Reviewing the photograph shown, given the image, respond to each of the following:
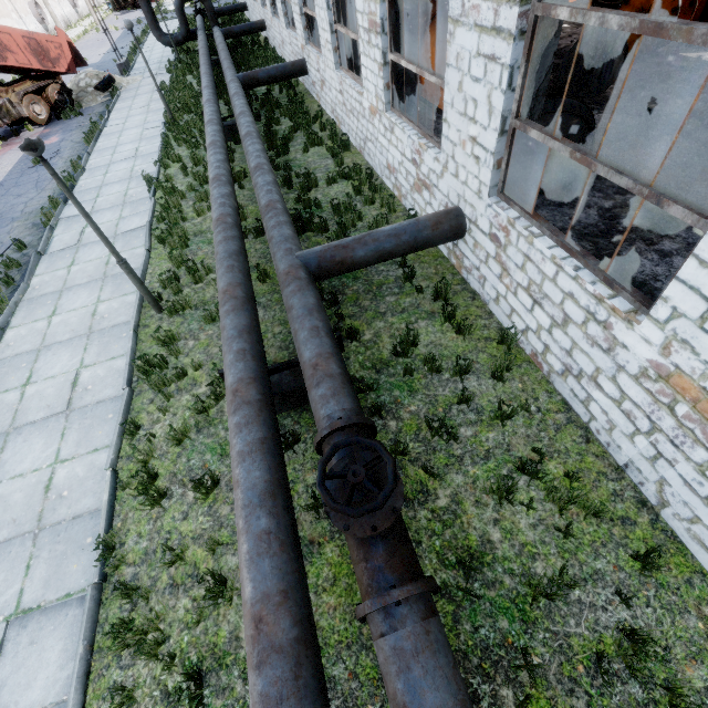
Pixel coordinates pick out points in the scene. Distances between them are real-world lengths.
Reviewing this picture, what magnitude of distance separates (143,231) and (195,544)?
8.82m

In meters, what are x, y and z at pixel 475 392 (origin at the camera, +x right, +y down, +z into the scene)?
(1.84, 0.58, 5.36)

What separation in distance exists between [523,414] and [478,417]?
2.07ft

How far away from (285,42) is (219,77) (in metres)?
3.91

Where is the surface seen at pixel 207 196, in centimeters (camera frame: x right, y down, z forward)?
(-433, -466, 1047)

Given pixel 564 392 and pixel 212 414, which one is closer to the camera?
pixel 564 392

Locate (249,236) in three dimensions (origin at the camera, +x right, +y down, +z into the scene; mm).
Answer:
(-2658, -2995, 9000)

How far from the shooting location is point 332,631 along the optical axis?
12.4 feet

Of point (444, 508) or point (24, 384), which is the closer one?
point (444, 508)

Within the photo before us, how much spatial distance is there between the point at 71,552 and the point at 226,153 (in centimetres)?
956

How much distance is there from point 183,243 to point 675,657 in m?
10.6

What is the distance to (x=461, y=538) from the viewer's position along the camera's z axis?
13.7 ft

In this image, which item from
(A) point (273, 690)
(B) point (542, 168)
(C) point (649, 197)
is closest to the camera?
(A) point (273, 690)

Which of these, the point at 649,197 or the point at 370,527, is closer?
the point at 370,527

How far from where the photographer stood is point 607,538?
13.1 ft

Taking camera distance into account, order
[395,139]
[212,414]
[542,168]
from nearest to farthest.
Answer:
[212,414]
[542,168]
[395,139]

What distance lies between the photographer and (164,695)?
3645 mm

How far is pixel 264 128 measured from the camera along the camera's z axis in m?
13.8

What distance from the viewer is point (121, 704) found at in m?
3.57

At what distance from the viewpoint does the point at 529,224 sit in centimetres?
485

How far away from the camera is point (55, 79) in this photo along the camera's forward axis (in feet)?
61.3

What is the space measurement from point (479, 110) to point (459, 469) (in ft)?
16.2

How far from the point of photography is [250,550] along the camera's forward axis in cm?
321
